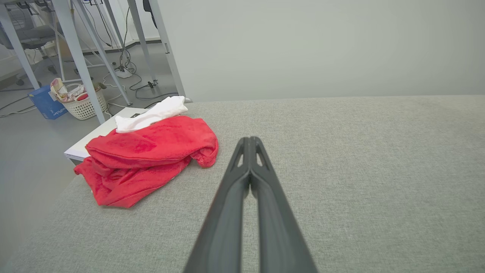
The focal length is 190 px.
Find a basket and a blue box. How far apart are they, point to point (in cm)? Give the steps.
Basket: at (80, 108), depth ≈ 115.2 cm
Blue box: at (51, 108), depth ≈ 120.2 cm
Offset in the image plane ≈ 26.0 cm
Depth offset = 120.2 - 115.2 = 5.0 cm
Distance = √(offset in the image plane² + depth offset²) = √(26.0² + 5.0²) = 26.5 cm
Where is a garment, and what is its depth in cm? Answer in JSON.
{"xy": [138, 158], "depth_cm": 24.7}
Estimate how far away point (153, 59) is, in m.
2.167
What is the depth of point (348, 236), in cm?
19.6
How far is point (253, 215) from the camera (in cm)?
22.4
